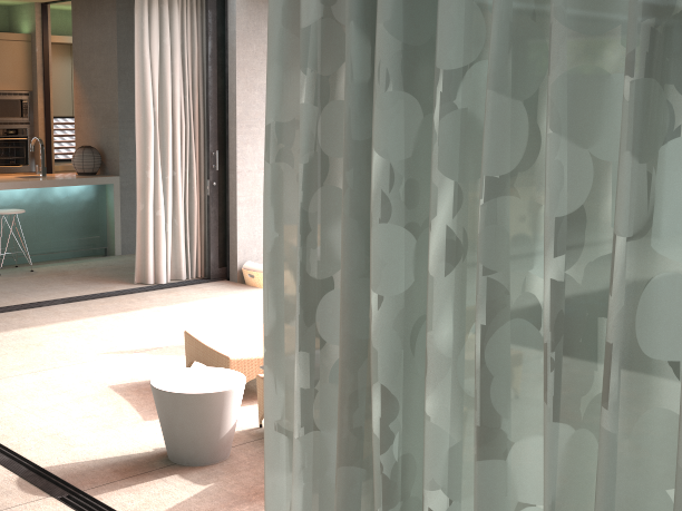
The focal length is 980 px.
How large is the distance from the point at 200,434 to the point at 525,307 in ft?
9.69

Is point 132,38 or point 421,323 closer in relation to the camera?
point 421,323

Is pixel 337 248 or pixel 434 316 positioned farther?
pixel 337 248

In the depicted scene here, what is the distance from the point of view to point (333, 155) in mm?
2559

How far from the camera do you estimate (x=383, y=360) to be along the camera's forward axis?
7.59ft

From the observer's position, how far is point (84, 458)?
16.2 feet

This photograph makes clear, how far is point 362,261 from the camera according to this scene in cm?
238

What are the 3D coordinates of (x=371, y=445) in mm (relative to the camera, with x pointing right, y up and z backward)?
(77, -475, -2472)

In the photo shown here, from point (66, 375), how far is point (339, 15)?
4.51m

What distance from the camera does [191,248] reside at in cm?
976

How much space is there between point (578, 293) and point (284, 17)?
42.6 inches

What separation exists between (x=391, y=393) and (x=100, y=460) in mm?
2989

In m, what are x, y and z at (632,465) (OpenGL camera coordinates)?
(0.57, -0.41, -1.94)

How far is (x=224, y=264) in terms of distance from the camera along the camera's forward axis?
387 inches

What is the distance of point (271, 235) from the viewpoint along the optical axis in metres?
2.59

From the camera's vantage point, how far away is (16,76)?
40.1 ft

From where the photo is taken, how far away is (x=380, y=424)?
234cm

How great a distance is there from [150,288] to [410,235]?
724 centimetres

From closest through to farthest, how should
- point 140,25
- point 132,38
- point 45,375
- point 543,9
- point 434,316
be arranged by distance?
point 543,9 → point 434,316 → point 45,375 → point 140,25 → point 132,38

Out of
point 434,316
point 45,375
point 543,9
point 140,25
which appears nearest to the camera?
point 543,9

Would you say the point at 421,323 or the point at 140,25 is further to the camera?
the point at 140,25

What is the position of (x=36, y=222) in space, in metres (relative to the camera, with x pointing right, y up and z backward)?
(-3.29, 0.36, -10.64)

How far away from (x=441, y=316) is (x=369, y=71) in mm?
606
